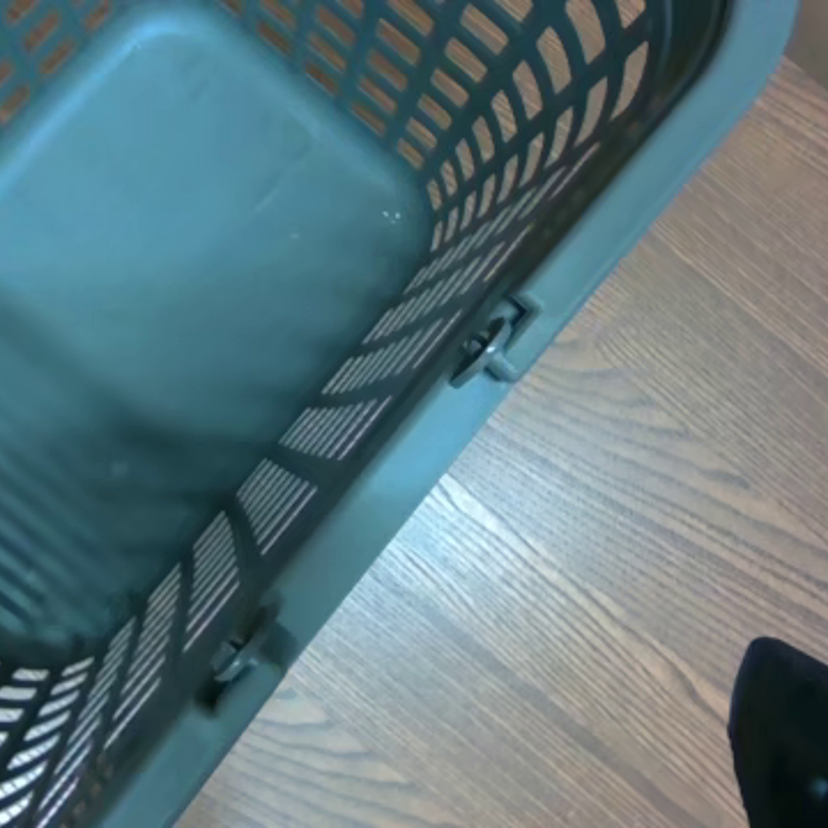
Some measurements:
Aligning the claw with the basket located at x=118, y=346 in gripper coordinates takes 0.12 m left and 0.08 m down.
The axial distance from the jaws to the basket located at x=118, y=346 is 0.34 m.
